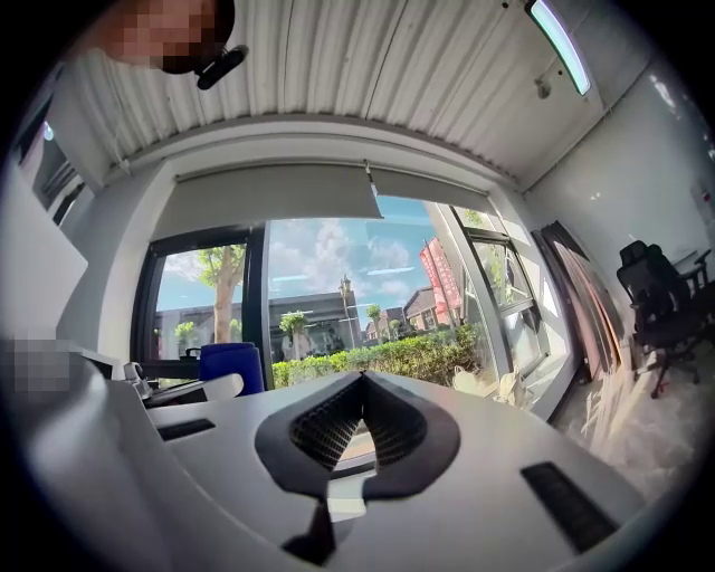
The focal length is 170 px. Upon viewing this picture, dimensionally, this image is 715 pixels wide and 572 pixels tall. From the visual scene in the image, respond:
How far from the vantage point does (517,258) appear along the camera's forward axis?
1.608m

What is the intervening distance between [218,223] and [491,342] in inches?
86.03

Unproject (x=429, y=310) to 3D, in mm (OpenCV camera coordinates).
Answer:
(497, 163, 1225)

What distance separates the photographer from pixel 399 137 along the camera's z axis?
1.210 metres

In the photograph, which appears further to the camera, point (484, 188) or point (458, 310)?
point (484, 188)

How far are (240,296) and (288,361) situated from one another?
0.451m

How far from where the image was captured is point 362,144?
3.811ft

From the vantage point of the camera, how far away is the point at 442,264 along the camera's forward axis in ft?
4.654

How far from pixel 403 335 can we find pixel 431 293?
42.6 cm

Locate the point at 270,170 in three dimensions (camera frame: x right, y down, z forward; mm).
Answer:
(-735, -936, 1070)

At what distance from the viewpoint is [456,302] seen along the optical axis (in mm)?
1335

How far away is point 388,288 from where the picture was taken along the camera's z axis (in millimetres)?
1175

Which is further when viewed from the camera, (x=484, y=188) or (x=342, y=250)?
(x=484, y=188)

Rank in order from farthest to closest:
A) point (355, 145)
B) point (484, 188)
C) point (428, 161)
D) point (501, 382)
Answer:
point (484, 188) > point (428, 161) > point (355, 145) > point (501, 382)

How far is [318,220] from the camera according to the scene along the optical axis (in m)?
1.177

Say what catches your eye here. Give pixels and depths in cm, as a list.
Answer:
- blue cloth (231, 368): 14.1 cm

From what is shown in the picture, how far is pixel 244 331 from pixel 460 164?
2470mm

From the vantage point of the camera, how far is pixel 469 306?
4.696 ft
